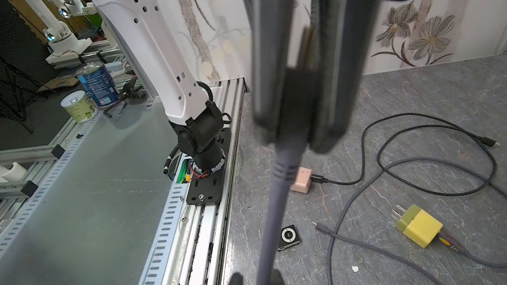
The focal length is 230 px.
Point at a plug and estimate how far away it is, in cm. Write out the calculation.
Pixel: (419, 226)
Edges: (405, 235), (424, 210)
Size in pixels = √((424 − 405)² + (235 − 210)²) = 31 px
Actual size ≈ 4.5 cm
Distance from the camera = focal length × actual size ÷ size in pixels = 230 × 4.5 ÷ 31 = 33.4 cm
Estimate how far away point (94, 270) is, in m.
0.42
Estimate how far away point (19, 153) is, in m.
0.70
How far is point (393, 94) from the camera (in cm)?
55.1
